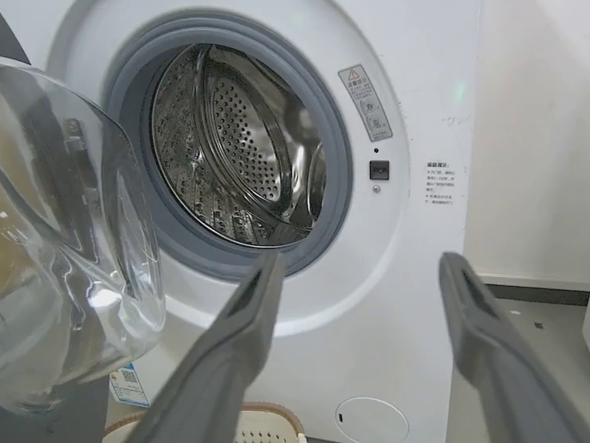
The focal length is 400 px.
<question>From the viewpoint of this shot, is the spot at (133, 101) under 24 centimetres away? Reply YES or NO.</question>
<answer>NO.</answer>
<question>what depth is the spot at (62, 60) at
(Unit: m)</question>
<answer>0.531 metres.</answer>
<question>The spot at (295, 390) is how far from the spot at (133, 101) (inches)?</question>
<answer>18.2 inches.</answer>
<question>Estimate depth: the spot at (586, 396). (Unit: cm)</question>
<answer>63.9 centimetres.</answer>
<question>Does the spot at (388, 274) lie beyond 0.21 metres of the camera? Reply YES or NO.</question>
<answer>YES.</answer>
